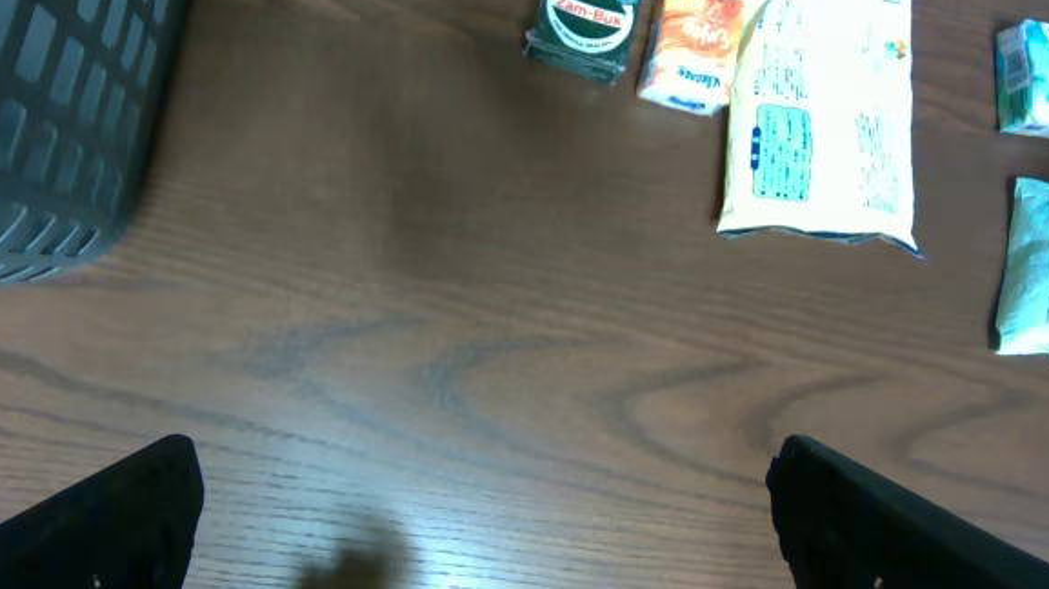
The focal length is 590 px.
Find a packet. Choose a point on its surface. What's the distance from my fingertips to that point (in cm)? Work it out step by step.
Where the fingertips would meet: at (474, 472), depth ≈ 9.5 cm
Packet: at (822, 91), depth ≈ 36.4 cm
Forward = object depth - fingertip depth = 36.4 - 9.5 = 26.9 cm
Right of the fingertips ≈ 21.3 cm
Down from the fingertips ≈ -14.0 cm
Total distance = √(forward² + right² + down²) = √(26.9² + 21.3² + (-14.0)²) = 37.1 cm
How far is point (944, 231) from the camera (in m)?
0.399
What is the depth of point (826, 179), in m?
0.353
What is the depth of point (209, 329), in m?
0.336
